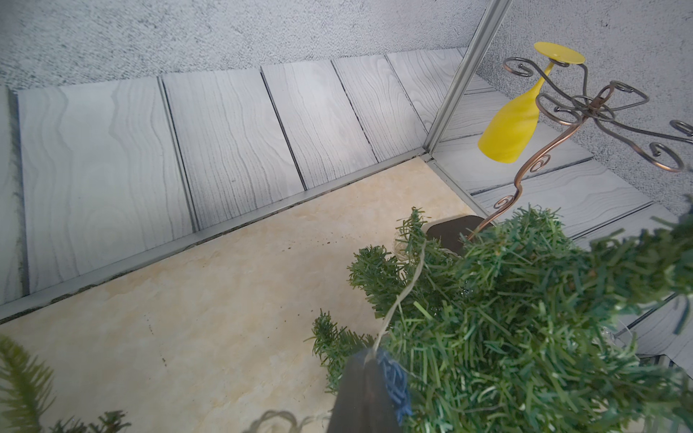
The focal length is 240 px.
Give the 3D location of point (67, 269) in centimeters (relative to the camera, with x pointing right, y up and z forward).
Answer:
(-40.7, -5.2, 34.2)

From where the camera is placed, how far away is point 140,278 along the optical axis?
0.387 m

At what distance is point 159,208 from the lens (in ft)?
1.244

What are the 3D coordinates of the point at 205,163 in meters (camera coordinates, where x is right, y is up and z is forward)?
(-0.238, 0.098, 0.384)

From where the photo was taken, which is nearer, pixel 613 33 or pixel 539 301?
pixel 539 301

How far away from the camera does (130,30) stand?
25.2 centimetres

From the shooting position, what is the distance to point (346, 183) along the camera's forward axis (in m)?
0.598

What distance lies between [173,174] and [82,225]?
124 mm

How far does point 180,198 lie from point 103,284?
0.545 ft

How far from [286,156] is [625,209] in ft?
2.271

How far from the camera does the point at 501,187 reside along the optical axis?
0.649 m

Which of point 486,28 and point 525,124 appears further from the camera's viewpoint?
point 486,28

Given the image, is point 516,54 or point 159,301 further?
point 516,54

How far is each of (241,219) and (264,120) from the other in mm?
187

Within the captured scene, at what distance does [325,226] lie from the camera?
1.687 feet

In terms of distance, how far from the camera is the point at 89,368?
1.037ft

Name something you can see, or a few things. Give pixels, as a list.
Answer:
- blue ball [394, 377]
- string [403, 296]

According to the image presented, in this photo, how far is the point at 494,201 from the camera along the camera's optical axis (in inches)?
26.47
